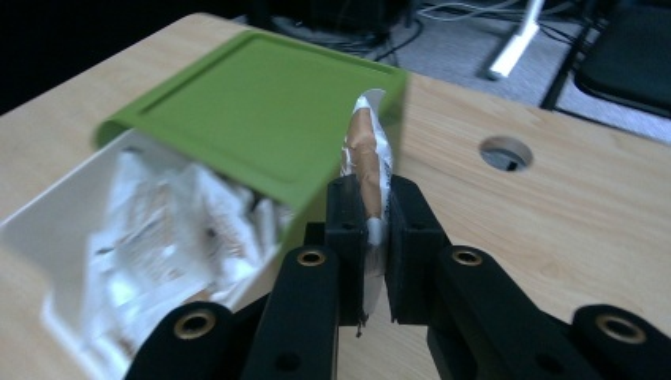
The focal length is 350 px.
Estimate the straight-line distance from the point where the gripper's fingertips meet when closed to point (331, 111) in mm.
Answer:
101

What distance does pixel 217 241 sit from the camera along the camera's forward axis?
0.673ft

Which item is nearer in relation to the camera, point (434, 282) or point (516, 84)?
point (434, 282)

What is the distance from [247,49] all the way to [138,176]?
0.12m

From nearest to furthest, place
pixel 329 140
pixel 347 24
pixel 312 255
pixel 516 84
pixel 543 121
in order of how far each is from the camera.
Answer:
1. pixel 312 255
2. pixel 329 140
3. pixel 543 121
4. pixel 516 84
5. pixel 347 24

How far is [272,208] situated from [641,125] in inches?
53.65

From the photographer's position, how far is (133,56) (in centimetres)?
51.1

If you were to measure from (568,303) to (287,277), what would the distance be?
25.7cm

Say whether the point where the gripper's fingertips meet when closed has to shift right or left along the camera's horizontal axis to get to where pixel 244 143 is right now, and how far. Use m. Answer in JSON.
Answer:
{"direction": "left", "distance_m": 0.057}

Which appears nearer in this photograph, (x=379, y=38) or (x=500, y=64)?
(x=500, y=64)

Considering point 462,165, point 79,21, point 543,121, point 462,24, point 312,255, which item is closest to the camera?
point 312,255

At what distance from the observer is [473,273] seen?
0.07 m

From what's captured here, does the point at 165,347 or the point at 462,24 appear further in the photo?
the point at 462,24

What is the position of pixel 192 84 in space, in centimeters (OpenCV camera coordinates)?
(-9.4, -6.9, 22.6)

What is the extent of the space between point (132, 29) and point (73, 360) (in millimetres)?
1114

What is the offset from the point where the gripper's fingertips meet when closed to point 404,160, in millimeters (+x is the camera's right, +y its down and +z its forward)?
(59, -35, 226)

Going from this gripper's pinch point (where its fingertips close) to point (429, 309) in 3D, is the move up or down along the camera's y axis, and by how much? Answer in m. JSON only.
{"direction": "down", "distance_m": 0.021}

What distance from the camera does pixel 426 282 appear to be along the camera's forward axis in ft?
0.25

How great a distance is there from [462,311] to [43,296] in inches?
13.30

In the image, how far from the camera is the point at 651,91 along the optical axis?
2.094ft

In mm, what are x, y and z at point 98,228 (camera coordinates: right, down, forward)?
(-150, 25, 217)

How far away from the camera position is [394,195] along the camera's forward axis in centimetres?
9.4

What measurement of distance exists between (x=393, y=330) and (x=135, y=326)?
0.523ft

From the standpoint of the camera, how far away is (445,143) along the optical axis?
351mm

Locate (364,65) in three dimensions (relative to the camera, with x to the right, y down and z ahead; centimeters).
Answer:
(2.0, -8.2, 22.9)

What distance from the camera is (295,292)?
62 millimetres

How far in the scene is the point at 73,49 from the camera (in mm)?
944
